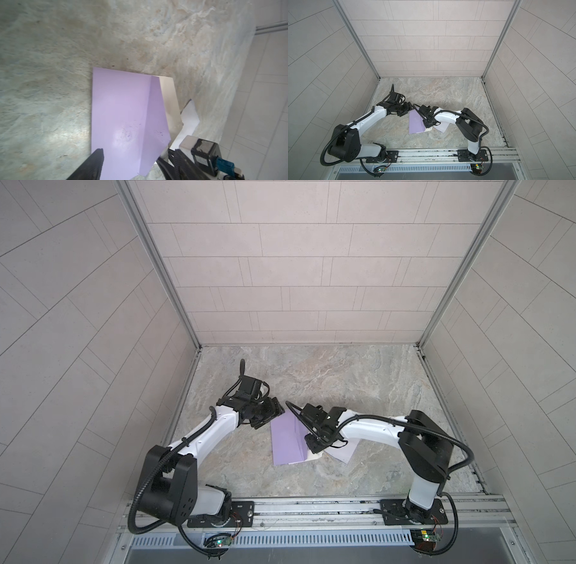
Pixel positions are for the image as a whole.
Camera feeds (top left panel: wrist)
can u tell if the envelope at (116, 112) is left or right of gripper Left.
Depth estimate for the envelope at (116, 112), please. 17.8 centimeters.
